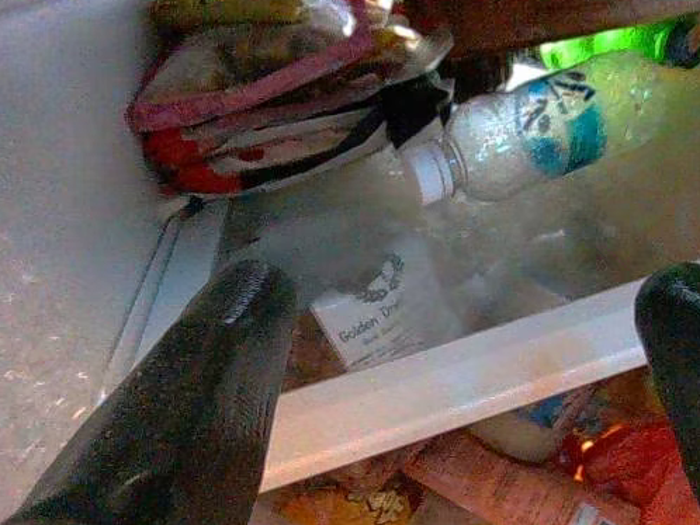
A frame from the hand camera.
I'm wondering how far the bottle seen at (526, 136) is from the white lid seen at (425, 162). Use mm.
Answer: 51 mm
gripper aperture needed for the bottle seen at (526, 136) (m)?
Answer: 0.046 m
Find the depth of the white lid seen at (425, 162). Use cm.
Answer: 25.0 cm
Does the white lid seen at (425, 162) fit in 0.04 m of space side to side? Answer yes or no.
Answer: yes
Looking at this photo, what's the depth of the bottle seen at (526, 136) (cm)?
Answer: 26.4 cm
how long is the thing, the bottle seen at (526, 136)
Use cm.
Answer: 12.6 cm
